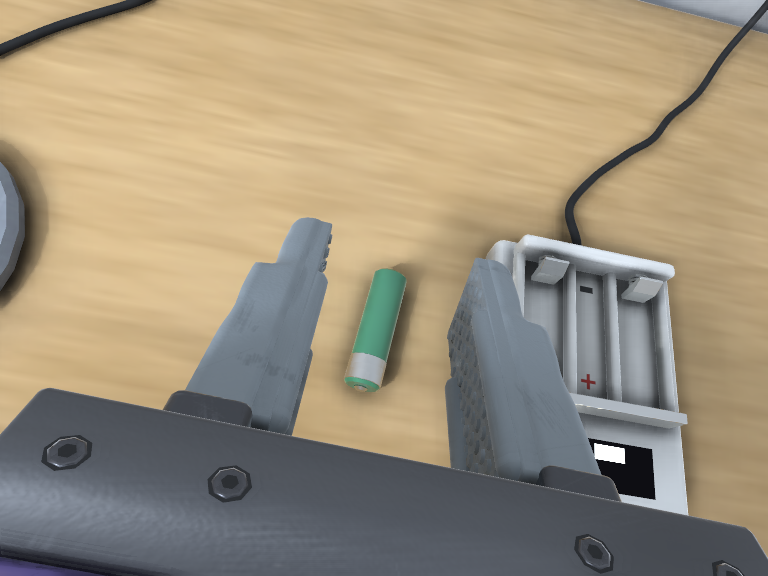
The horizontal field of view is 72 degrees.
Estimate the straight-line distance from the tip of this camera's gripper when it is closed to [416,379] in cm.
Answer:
7.2

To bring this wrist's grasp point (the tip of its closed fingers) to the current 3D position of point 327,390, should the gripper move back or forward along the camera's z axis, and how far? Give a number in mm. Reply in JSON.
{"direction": "forward", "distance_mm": 52}

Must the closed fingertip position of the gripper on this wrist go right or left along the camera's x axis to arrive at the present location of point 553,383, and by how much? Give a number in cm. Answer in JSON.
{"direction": "right", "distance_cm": 3.1}

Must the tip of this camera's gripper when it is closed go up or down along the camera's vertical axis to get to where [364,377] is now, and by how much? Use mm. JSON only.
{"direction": "down", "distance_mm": 35}

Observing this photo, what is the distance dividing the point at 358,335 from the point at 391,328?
0.013 metres

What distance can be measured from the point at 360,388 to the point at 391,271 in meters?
0.049

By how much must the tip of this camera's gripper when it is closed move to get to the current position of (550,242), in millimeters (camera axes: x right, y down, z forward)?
(65, -16, 58)

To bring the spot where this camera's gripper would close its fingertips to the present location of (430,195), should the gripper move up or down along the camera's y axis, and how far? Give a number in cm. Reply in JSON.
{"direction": "up", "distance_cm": 4.2}

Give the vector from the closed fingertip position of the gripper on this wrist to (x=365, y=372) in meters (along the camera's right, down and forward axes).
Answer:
(-0.010, 0.034, 0.042)

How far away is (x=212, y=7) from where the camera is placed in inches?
10.71

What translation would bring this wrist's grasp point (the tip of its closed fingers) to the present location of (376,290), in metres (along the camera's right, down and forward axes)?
(-0.006, 0.003, 0.058)

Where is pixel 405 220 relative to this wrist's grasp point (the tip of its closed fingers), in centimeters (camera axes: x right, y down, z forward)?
(0.7, -2.9, 8.8)

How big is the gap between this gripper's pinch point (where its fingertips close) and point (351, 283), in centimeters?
7.3

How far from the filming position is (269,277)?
0.370ft

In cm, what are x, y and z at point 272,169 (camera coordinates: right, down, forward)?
(-5.1, -5.4, 24.0)

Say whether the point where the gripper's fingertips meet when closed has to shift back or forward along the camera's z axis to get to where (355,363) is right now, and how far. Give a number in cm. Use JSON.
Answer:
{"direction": "forward", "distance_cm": 4.5}

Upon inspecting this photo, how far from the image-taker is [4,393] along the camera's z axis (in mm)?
186

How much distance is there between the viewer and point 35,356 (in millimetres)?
193

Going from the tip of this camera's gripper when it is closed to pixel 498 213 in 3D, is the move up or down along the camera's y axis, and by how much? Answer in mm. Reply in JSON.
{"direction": "up", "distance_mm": 34}

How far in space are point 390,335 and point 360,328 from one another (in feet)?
0.040
